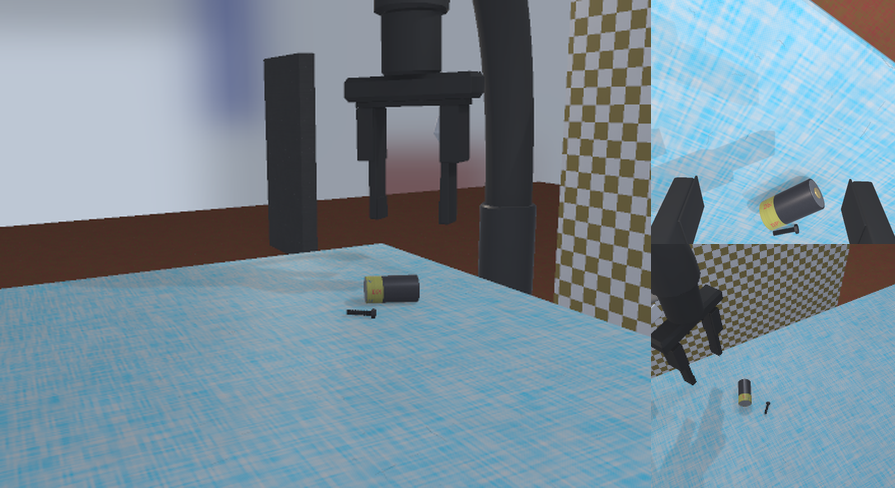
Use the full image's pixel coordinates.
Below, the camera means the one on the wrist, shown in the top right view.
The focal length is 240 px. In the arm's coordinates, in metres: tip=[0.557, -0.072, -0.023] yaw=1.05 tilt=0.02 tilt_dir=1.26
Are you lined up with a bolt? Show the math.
Bolt: at (787, 231)
Where the gripper would land: (773, 119)
Offset right in the picture ≈ 0.016 m
Offset up in the picture ≈ -0.131 m
Picture right, in the arm's axes = (cos(yaw), sin(yaw)) = (cos(1.05), sin(1.05)) = (0.498, 0.867)
Picture up, in the arm's axes = (-sin(yaw), cos(yaw)) = (-0.867, 0.498)
Move = offset right × picture right + offset up × picture up = 0.016 × (0.498, 0.867) + (-0.131) × (-0.867, 0.498) = (0.122, -0.051) m
Goal = tip + move = (0.557, -0.072) + (0.122, -0.051) = (0.679, -0.123) m
Length of the move = √(0.122² + (-0.051)²) = 0.132 m
Lined up (within 0.02 m)? 0.132 ≥ 0.02, so no
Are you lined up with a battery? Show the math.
Battery: at (791, 205)
Where the gripper would land: (773, 119)
Offset right in the picture ≈ 0.016 m
Offset up in the picture ≈ -0.068 m
Picture right, in the arm's axes = (cos(yaw), sin(yaw)) = (cos(1.05), sin(1.05)) = (0.498, 0.867)
Picture up, in the arm's axes = (-sin(yaw), cos(yaw)) = (-0.867, 0.498)
Move = offset right × picture right + offset up × picture up = 0.016 × (0.498, 0.867) + (-0.068) × (-0.867, 0.498) = (0.067, -0.020) m
Goal = tip + move = (0.557, -0.072) + (0.067, -0.020) = (0.624, -0.092) m
Length of the move = √(0.067² + (-0.020)²) = 0.070 m
Lined up (within 0.02 m)? 0.070 ≥ 0.02, so no
